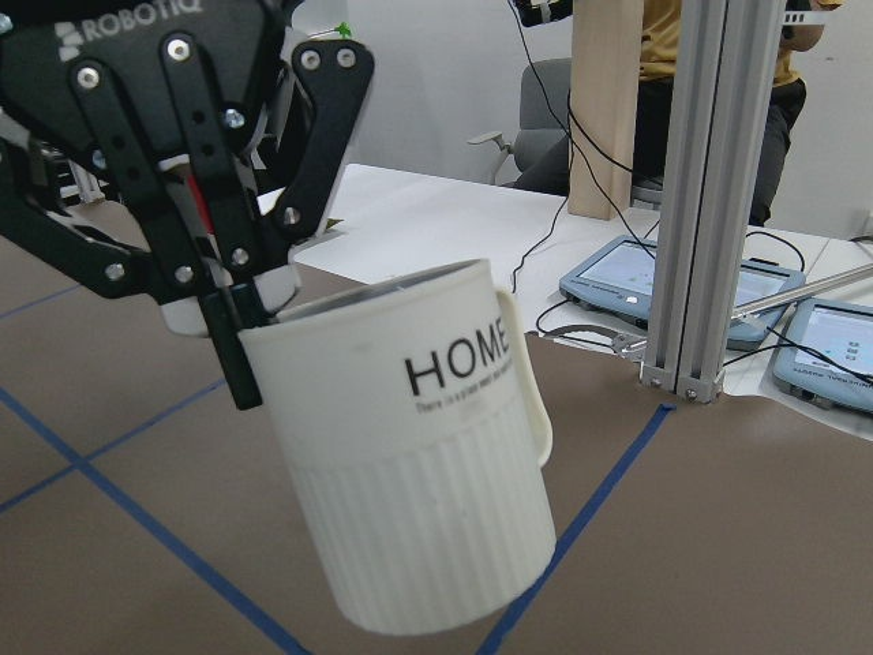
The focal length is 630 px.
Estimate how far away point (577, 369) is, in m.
0.630
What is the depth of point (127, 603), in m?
0.430
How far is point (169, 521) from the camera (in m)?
0.495
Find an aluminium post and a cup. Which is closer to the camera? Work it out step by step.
Aluminium post: pixel (718, 191), depth ≈ 47.8 cm
Cup: pixel (423, 452), depth ≈ 19.6 cm
Depths: 19.6 < 47.8
Closer: cup
